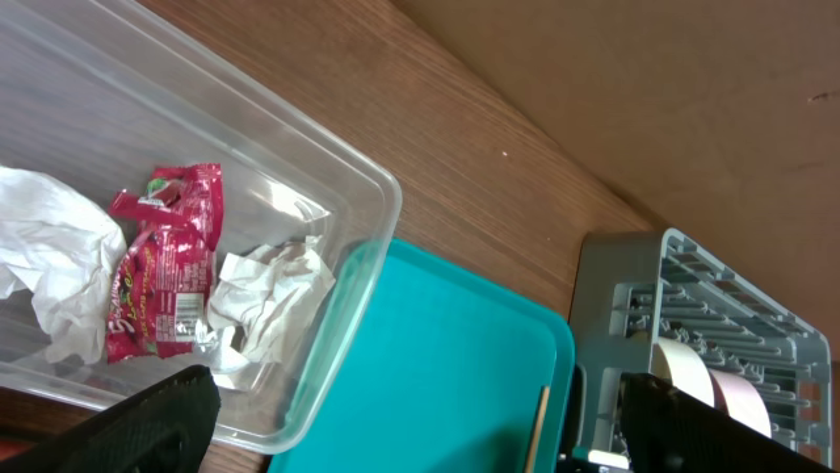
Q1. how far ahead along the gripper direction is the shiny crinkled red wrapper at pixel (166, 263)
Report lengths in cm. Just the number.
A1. 17.6

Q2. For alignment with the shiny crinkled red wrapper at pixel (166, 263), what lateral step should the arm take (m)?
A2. 0.170 left

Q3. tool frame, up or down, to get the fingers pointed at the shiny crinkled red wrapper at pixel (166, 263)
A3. down

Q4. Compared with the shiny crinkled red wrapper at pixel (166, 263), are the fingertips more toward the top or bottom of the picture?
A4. bottom

